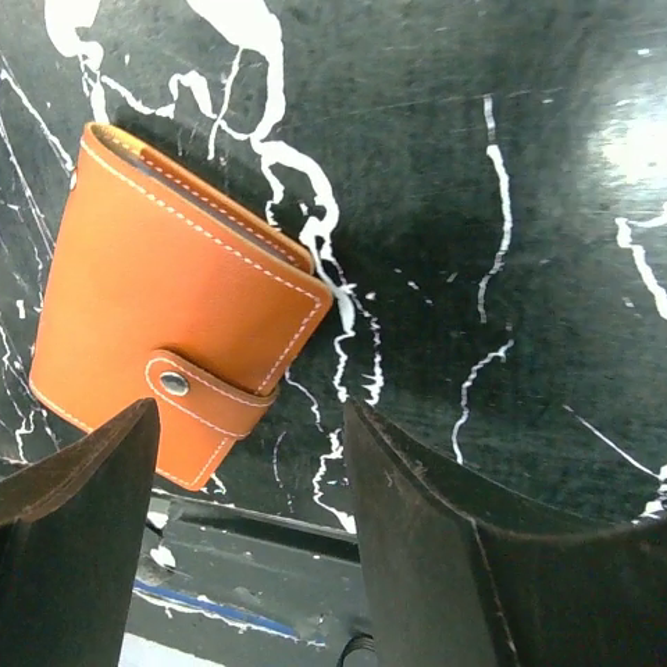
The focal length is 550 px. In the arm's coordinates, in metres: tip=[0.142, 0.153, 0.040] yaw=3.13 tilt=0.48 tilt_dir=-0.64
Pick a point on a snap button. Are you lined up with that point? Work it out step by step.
Snap button: at (173, 381)
Going straight down, the gripper lands at: (268, 382)
Error right in the picture ≈ -0.028 m
Error up in the picture ≈ -0.003 m
Picture right, in the arm's axes = (cos(yaw), sin(yaw)) = (cos(3.13), sin(3.13)) = (-1.000, 0.012)
Picture up, in the arm's axes = (-sin(yaw), cos(yaw)) = (-0.012, -1.000)
Move = error right × picture right + error up × picture up = -0.028 × (-1.000, 0.012) + (-0.003) × (-0.012, -1.000) = (0.028, 0.003) m
Target = tip + move = (0.142, 0.153) + (0.028, 0.003) = (0.170, 0.156) m
Length of the move = √(0.028² + 0.003²) = 0.028 m
Lined up (within 0.02 m)? 0.028 ≥ 0.02, so no
